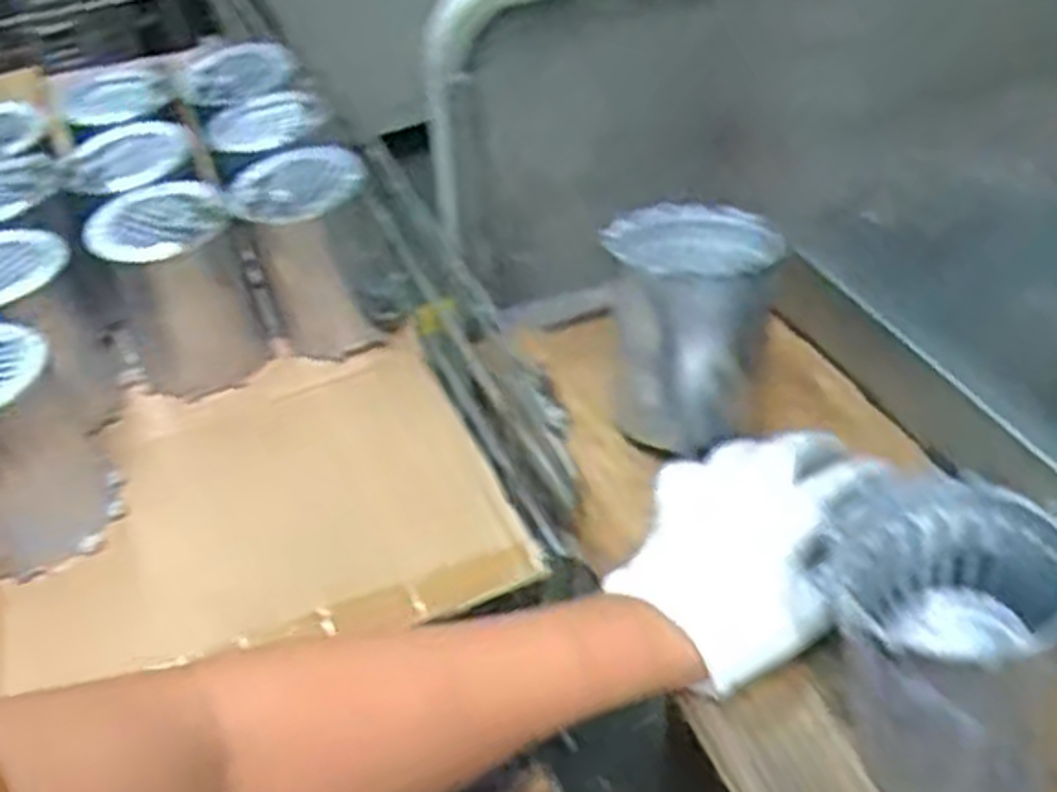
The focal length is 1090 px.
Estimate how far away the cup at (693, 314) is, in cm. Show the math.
Opposite edges: (693, 202), (693, 456)
Physical size ≈ 14.6 cm
Size in pixels = 456 - 202 = 254 px
Depth = focal length · physical size / size in pixels = 1090 · 14.6 / 254 = 62.7 cm
